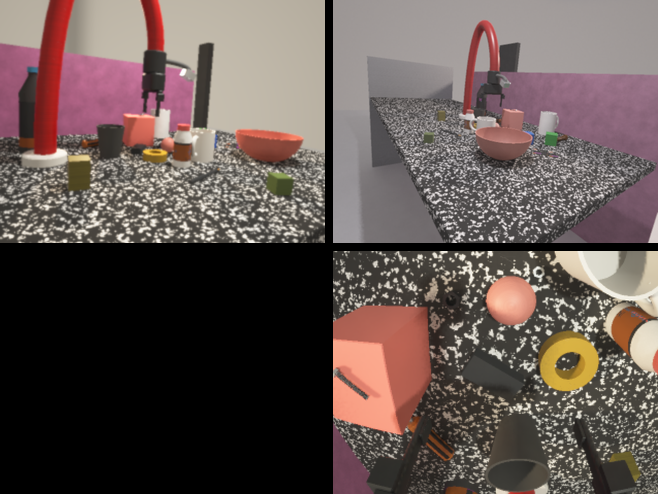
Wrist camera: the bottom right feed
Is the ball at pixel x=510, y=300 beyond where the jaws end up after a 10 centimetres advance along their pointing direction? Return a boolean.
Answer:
false
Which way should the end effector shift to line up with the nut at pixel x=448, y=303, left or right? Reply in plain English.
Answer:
From the hand's current position, the nut at pixel x=448, y=303 is to the left.
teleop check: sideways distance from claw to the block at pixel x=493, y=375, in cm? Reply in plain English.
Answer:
Taken left-right from the claw, the block at pixel x=493, y=375 is located 1.1 centimetres left.
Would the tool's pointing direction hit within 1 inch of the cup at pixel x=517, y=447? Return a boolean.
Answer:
false
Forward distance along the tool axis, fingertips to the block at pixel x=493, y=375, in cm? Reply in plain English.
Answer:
The gripper's remaining advance to be level with the block at pixel x=493, y=375 is 9.2 centimetres.
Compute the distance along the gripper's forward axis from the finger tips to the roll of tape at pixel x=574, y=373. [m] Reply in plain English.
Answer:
Counting only the direction the gripper points, the roll of tape at pixel x=574, y=373 is ahead of the jaw tips by 0.095 metres.
